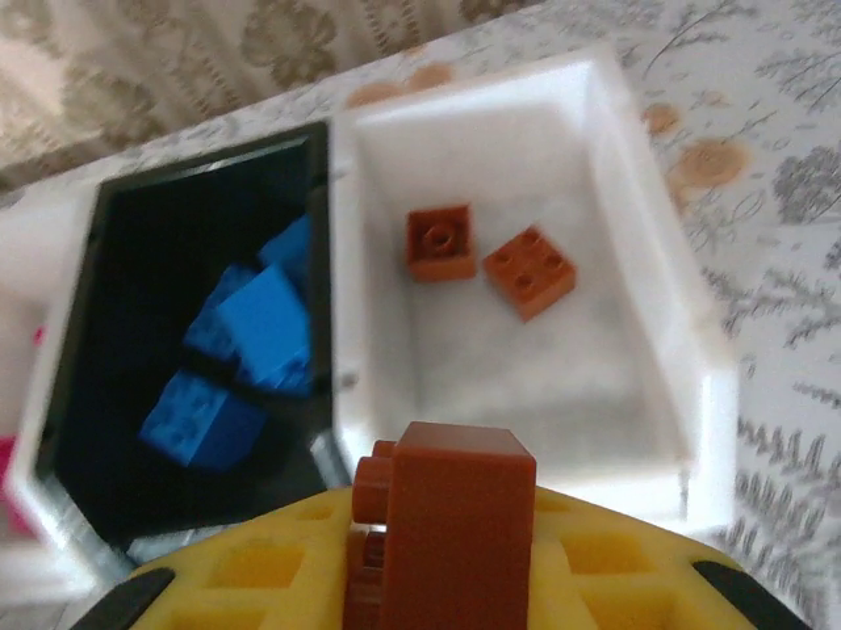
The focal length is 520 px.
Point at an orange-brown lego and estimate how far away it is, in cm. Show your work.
Pixel: (527, 269)
Edges: (509, 242), (554, 302)
Size in the image = √((554 − 509)² + (302 − 242)²) = 75 px
Real size ≈ 3.5 cm
Distance = focal length × real size ÷ size in the image = 520 × 3.5 ÷ 75 = 24.3 cm
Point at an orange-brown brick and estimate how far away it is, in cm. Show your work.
Pixel: (451, 486)
Edges: (386, 526), (531, 526)
Size in the image = 531 − 386 = 145 px
Real size ≈ 1.8 cm
Distance = focal length × real size ÷ size in the image = 520 × 1.8 ÷ 145 = 6.5 cm
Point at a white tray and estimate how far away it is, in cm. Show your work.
Pixel: (614, 386)
Edges: (529, 66), (537, 461)
Size in the image = √((537 − 529)² + (461 − 66)²) = 395 px
Real size ≈ 16.5 cm
Distance = focal length × real size ÷ size in the image = 520 × 16.5 ÷ 395 = 21.7 cm
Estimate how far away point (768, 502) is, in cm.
19.4
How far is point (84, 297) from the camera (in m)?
0.217
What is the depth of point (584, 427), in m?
0.220
